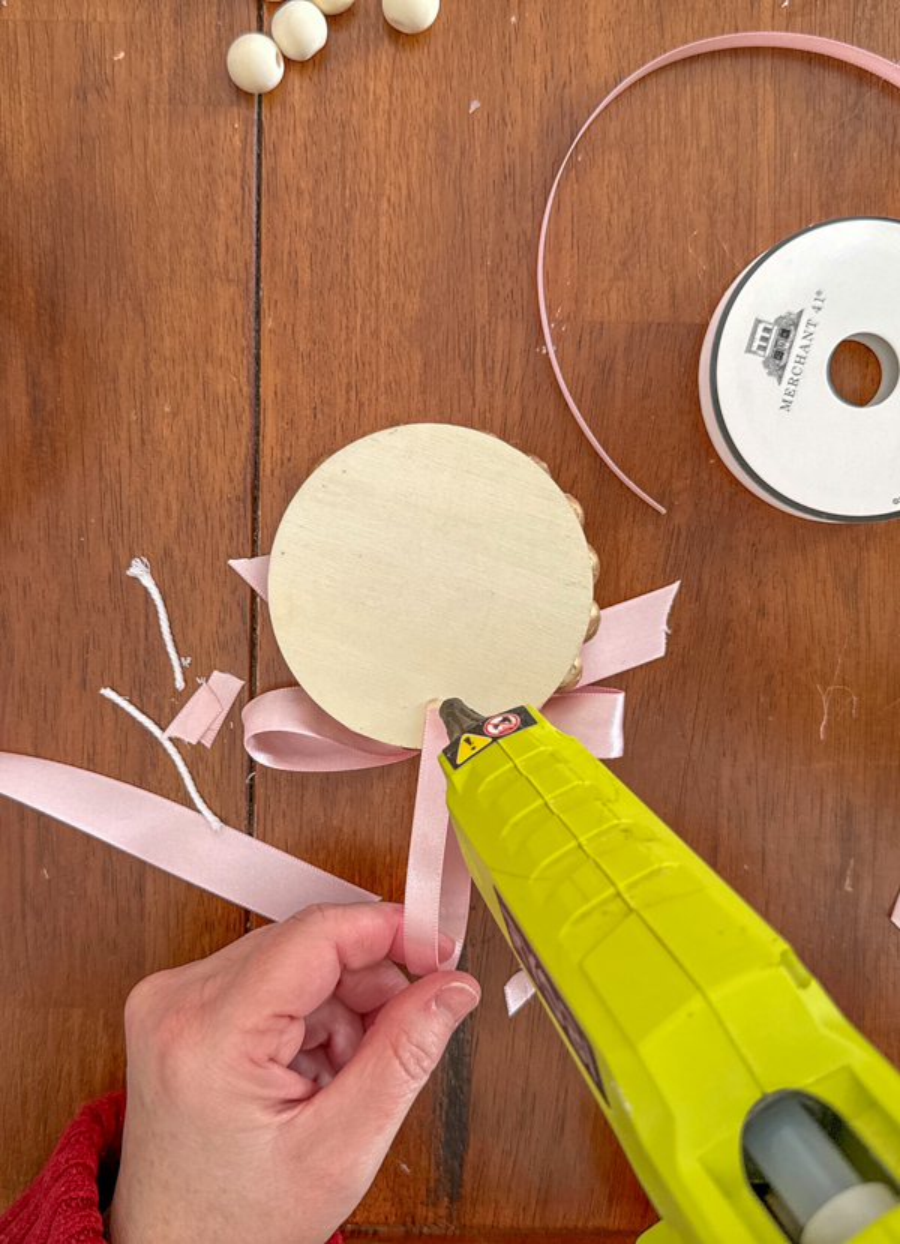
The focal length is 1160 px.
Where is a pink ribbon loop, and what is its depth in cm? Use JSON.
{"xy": [434, 865], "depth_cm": 31.4}
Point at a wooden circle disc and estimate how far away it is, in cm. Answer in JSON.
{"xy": [428, 579], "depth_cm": 31.2}
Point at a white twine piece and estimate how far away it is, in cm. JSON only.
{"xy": [170, 749], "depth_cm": 33.6}
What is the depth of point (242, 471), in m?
0.335
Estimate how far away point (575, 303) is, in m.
0.338
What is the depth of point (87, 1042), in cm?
33.7
